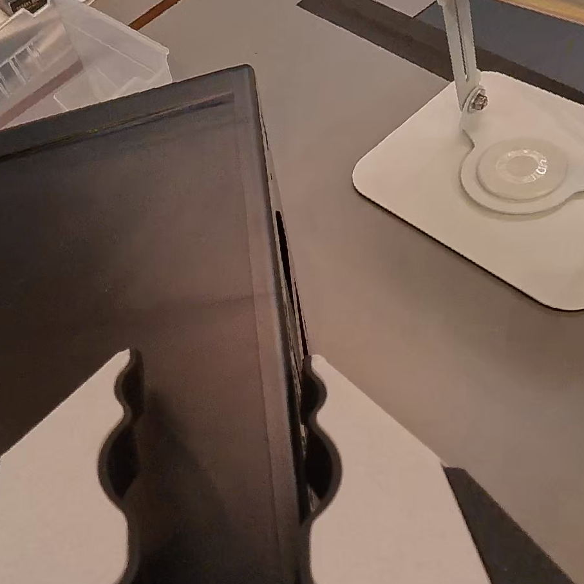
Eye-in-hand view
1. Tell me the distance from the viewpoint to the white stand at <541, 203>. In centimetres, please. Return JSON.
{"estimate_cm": 44.2}
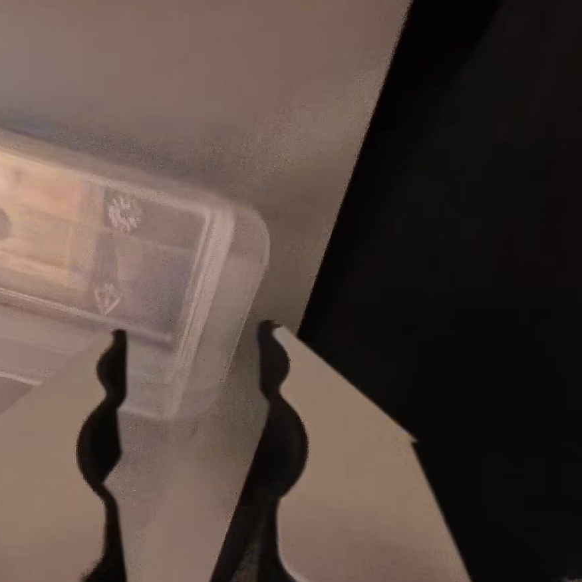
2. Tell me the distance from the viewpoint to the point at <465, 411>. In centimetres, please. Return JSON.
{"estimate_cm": 19.6}
